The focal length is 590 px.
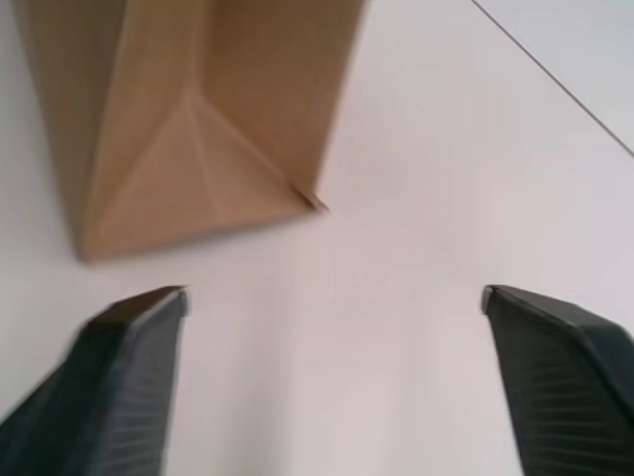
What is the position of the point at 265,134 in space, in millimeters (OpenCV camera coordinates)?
(-18, -36, 206)

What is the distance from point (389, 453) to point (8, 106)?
174 mm

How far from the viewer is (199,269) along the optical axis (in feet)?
0.598

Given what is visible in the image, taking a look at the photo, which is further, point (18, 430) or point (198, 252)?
point (198, 252)

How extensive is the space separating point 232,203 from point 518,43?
9.47 inches

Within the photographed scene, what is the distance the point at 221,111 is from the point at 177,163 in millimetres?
27

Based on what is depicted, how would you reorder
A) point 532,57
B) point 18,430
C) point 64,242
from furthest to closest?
point 532,57
point 64,242
point 18,430

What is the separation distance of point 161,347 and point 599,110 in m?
0.315

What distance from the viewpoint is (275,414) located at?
158 millimetres

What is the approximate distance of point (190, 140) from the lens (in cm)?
20.0

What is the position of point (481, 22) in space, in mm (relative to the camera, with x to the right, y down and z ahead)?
(98, -128, 356)

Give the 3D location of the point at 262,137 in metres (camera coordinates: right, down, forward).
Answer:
(-0.019, -0.035, 0.207)

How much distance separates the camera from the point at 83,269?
0.171 metres

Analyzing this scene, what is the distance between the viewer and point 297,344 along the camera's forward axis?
17.3 cm

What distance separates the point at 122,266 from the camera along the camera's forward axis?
6.89 inches

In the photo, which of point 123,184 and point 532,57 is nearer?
point 123,184

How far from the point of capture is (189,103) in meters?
0.203

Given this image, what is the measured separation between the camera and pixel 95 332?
0.073m

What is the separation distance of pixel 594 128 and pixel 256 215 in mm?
210

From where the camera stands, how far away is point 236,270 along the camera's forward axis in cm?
18.6

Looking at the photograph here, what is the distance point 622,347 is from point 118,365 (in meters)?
0.060

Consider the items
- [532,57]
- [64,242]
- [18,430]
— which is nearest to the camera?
[18,430]

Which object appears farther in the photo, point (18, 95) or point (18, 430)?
point (18, 95)
